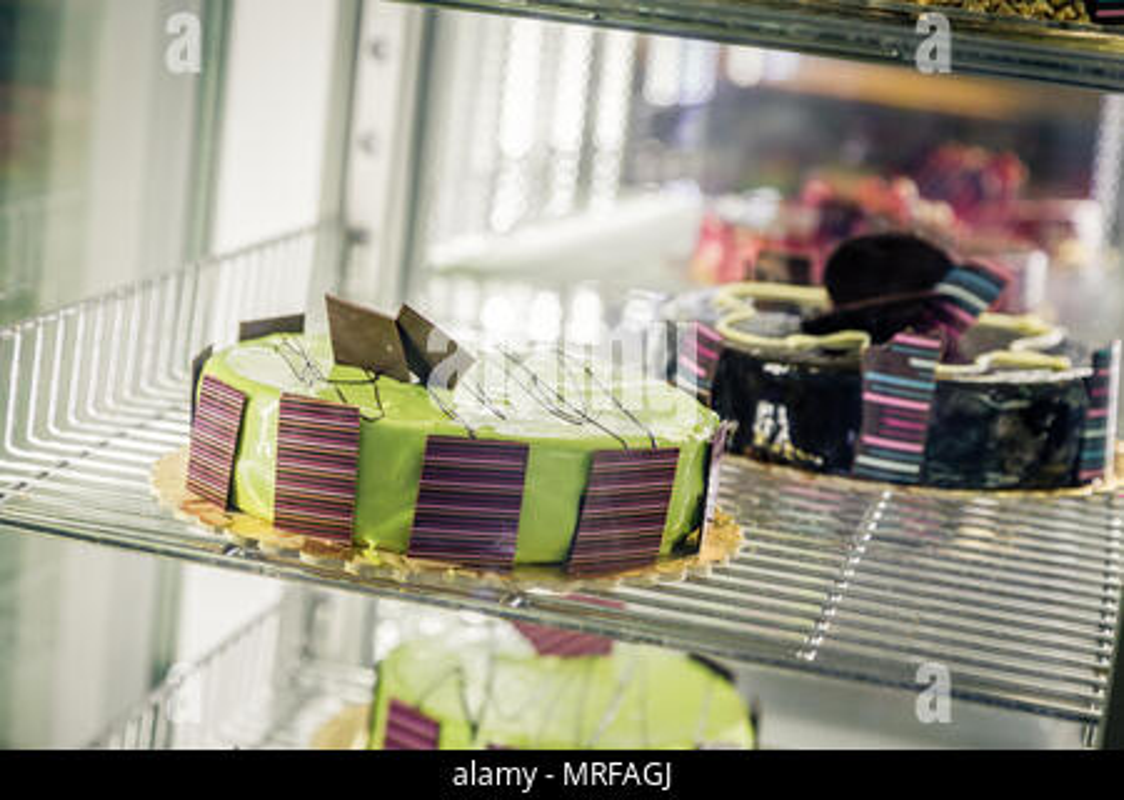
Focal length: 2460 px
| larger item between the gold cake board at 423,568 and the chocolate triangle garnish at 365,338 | gold cake board |
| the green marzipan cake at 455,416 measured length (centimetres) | 23.3 |
